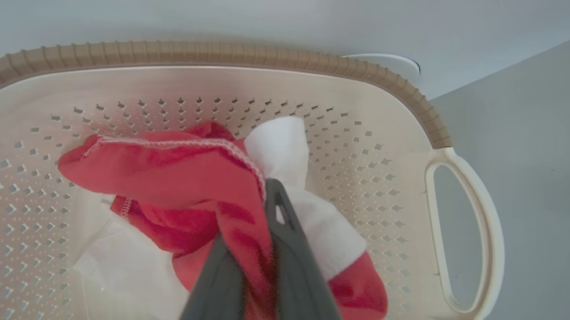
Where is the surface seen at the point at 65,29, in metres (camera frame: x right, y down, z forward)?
(-0.102, -0.060, 0.117)

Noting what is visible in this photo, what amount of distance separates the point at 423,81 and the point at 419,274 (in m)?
0.131

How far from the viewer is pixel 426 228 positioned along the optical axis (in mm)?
185

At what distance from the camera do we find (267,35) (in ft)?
0.444

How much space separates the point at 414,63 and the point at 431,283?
0.135m

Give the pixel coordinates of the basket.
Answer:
(214,52)

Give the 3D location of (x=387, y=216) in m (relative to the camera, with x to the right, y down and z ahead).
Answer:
(0.071, 0.040, 0.206)

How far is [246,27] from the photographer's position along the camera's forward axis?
4.95 inches

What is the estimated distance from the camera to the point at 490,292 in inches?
6.00

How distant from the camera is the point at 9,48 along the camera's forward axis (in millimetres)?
125

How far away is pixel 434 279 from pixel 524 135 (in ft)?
1.434

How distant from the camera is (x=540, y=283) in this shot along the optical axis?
1.478 feet

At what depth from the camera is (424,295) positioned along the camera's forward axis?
18.8cm

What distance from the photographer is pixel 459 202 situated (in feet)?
1.341
